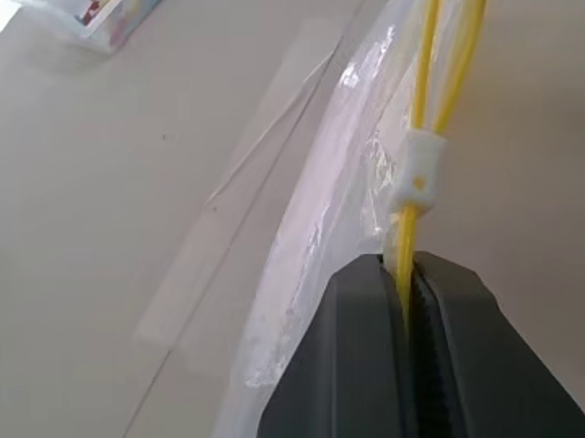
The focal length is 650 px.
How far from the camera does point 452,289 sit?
3.07 inches

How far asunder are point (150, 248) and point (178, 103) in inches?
3.93

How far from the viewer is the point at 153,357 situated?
0.256 metres

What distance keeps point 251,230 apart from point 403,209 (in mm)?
180

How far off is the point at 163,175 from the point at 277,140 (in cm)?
6.8

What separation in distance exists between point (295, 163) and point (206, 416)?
11.1cm

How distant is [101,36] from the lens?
1.404 feet

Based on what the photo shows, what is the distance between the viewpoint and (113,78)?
1.420 feet

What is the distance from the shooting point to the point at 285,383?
0.235 ft

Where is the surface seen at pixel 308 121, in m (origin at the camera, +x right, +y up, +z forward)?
(0.007, 0.044, 0.290)

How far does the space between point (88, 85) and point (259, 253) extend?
9.86 inches

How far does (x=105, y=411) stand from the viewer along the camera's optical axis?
0.837ft

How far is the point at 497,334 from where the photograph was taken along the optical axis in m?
0.071

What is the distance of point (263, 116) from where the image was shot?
30.9 cm

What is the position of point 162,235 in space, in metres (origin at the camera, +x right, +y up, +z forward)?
(-0.060, -0.008, 0.298)

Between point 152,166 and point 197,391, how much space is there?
0.467ft

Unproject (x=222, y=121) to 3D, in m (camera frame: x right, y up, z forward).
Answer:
(-0.035, 0.049, 0.326)

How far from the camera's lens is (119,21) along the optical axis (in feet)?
1.438
